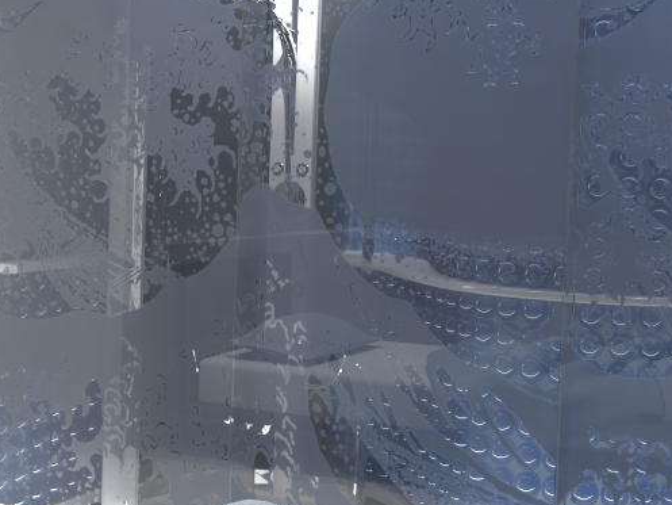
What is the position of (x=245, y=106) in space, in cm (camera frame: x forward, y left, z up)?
(381, 28, 46)

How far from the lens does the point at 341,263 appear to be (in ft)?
12.2

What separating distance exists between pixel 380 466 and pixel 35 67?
5.83ft

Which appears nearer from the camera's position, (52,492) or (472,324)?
(472,324)

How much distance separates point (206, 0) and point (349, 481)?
1.58 meters

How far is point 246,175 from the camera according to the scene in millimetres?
3820

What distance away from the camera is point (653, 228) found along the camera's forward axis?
10.8 ft

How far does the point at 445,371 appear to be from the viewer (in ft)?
11.8

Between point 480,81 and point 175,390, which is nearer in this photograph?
point 480,81

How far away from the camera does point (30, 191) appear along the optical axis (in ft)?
13.7

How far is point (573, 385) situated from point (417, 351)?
494 mm

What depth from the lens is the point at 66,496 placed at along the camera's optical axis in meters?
4.19

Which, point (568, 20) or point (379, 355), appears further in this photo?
point (379, 355)

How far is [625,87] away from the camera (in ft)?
10.8

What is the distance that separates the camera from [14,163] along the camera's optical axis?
4.20 metres

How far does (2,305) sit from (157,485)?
84 cm

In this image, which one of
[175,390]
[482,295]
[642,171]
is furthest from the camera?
[175,390]

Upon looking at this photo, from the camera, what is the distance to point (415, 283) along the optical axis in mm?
3612

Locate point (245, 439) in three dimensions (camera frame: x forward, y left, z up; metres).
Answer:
(3.87, 0.28, -0.59)

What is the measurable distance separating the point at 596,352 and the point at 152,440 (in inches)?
60.4

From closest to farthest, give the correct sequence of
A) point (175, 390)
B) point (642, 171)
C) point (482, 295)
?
point (642, 171) → point (482, 295) → point (175, 390)

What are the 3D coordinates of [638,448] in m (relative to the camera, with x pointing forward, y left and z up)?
(3.34, -0.85, -0.55)

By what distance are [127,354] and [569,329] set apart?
4.95 ft
